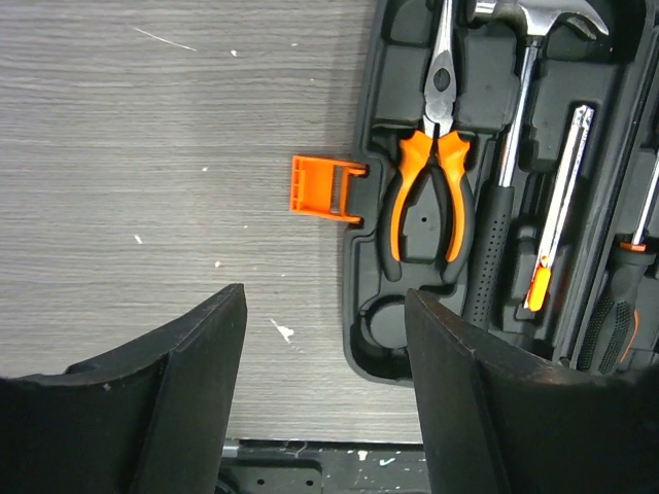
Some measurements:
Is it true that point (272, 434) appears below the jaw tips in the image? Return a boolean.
true
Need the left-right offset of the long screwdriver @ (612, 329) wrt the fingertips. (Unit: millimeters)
right by 181 mm
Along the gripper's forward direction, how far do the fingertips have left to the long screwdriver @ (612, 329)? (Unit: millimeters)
roughly 41 mm
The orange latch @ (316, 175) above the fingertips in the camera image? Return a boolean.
true
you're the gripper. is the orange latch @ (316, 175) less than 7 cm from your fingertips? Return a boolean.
false
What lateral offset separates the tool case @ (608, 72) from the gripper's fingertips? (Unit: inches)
right by 6.0 in
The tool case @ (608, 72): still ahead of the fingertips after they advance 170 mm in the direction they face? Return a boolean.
false
